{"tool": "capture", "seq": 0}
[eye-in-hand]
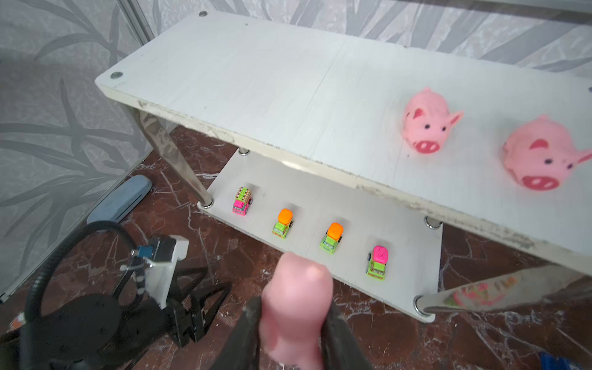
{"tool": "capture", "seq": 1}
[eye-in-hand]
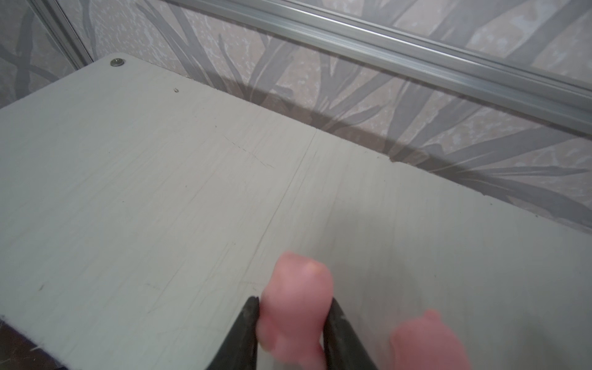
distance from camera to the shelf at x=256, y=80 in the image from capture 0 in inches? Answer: 8.8 inches
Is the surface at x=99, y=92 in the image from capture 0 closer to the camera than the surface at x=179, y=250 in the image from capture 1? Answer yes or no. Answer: no
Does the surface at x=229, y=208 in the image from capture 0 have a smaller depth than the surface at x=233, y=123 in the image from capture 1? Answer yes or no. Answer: no
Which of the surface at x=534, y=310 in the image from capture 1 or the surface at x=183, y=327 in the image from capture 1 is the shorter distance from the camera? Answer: the surface at x=183, y=327 in the image from capture 1
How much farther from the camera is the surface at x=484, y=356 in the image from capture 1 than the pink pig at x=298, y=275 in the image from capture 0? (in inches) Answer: 1.2 inches
